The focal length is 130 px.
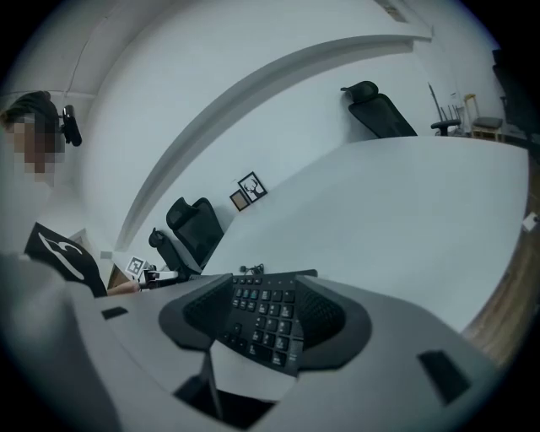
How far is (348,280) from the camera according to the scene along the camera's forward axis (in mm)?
141

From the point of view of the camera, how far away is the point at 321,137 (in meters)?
0.817

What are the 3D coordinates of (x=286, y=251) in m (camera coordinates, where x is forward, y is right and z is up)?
(0.274, 0.042, -0.085)

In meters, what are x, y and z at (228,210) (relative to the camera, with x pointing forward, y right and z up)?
(1.047, -0.331, 0.026)

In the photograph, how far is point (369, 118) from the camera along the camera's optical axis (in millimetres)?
584

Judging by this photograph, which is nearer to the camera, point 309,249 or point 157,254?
point 309,249

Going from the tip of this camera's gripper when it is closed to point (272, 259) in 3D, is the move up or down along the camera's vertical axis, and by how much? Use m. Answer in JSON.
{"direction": "down", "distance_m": 0.051}

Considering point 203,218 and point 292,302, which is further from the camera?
point 203,218

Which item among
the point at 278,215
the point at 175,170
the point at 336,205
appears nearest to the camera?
the point at 336,205

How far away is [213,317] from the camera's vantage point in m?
0.070

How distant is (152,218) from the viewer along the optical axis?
1083 millimetres

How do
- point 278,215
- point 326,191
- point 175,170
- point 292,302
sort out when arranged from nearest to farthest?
point 292,302 < point 326,191 < point 278,215 < point 175,170

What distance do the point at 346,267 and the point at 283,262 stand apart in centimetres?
12.6

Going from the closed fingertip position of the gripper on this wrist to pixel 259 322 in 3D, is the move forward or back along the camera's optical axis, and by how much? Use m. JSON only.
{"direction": "forward", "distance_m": 0.037}

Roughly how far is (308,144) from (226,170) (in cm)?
64.0

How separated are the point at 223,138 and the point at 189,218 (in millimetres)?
667

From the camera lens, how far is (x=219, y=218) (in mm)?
1078

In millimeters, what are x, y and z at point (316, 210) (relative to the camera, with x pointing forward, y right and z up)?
(334, 133, 8)

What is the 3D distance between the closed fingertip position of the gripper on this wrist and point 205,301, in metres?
0.053

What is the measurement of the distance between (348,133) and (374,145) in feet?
1.595

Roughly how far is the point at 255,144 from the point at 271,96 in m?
0.381

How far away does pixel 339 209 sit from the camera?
0.892 feet

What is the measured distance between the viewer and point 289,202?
514 mm

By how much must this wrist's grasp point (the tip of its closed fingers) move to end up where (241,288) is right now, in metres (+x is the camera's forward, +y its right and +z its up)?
(0.102, -0.040, -0.081)

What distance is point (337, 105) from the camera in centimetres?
71.7

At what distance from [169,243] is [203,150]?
2.983 ft

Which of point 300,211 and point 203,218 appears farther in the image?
point 203,218
